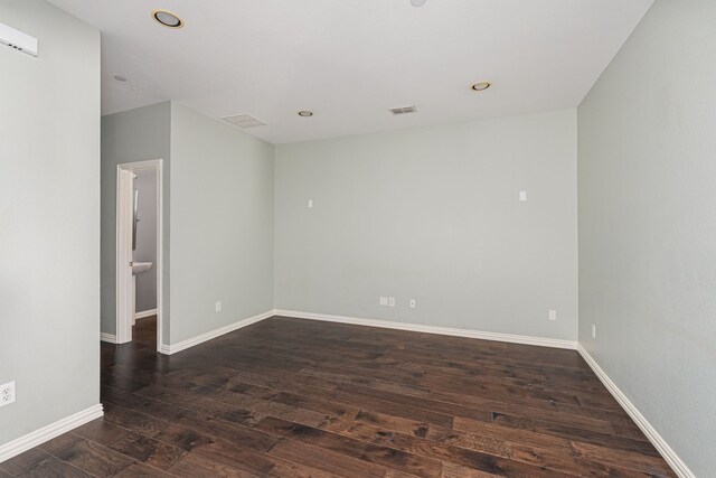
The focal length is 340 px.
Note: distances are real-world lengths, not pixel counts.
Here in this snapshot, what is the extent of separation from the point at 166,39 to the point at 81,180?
1168 mm

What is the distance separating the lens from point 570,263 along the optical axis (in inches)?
147

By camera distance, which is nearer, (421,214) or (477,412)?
(477,412)

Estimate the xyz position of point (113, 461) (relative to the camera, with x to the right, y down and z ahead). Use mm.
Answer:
(-1345, 1225, 1847)

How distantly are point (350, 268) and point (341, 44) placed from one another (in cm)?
295

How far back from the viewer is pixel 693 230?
1672 millimetres

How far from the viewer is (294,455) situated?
6.24ft

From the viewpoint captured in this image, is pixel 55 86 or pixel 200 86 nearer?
pixel 55 86

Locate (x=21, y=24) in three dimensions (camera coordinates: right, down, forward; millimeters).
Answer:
(-1920, -1227, 1916)

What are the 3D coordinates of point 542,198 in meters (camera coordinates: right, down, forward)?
(2.10, -0.46, 3.82)

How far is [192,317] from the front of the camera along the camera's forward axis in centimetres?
380

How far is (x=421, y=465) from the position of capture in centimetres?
182

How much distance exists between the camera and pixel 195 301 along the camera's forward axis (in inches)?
151

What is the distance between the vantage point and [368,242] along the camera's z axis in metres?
4.67

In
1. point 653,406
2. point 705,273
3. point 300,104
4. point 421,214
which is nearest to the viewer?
point 705,273

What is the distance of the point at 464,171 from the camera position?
13.6 ft

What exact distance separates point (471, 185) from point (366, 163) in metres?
1.44

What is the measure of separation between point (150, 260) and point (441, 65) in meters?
5.24

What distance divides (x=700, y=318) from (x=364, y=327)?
3.45m

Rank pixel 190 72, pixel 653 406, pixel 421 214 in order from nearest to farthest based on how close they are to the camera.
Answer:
1. pixel 653 406
2. pixel 190 72
3. pixel 421 214

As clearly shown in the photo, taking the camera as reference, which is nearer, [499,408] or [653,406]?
[653,406]

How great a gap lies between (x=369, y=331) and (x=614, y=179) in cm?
305

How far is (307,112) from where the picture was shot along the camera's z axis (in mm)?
3855
